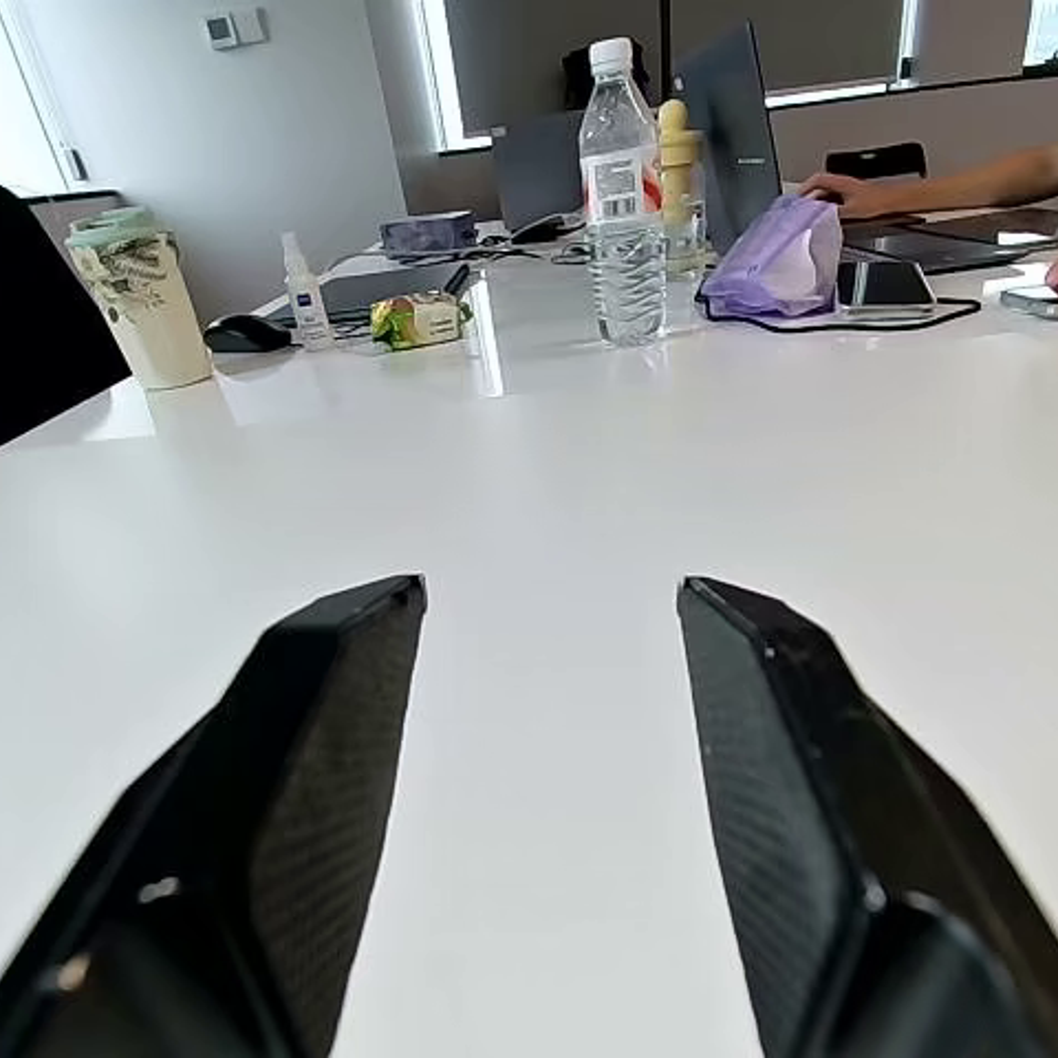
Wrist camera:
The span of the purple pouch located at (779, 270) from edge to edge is 0.109 m.
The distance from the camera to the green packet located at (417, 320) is 0.702 m.
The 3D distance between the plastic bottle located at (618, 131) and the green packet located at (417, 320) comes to 0.275 m.
